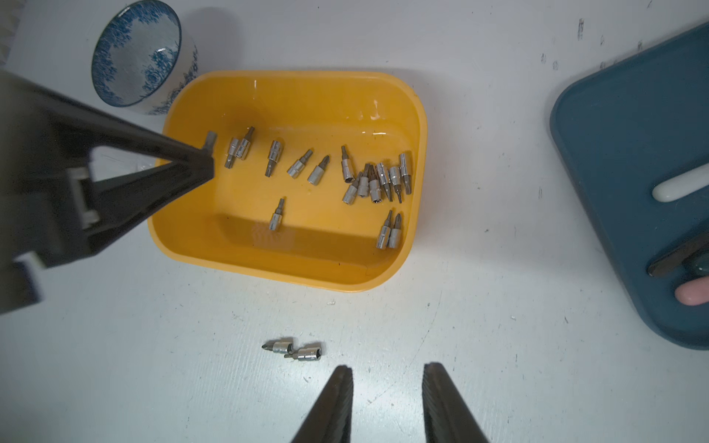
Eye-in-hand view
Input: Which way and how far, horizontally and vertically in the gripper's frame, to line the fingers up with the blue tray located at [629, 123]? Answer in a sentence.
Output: Aligning the claw with the blue tray located at [629, 123] in the gripper's own frame takes 23.0 cm to the right and 6.7 cm up.
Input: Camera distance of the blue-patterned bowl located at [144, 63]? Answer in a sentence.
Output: The blue-patterned bowl sits about 30.4 cm away.
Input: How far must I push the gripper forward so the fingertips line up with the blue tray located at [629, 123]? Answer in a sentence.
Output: The blue tray is 17.6 cm ahead.
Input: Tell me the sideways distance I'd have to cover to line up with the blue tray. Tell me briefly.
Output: Approximately 23.0 cm to the right.
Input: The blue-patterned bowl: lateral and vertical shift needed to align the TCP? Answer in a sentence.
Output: That's 27.7 cm to the left and 12.0 cm up.
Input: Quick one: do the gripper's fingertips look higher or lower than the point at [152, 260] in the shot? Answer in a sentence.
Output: The gripper's fingertips are lower in the shot.
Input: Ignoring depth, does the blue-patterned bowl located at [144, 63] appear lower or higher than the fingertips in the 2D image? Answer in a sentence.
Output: The blue-patterned bowl located at [144, 63] is higher in the 2D image.
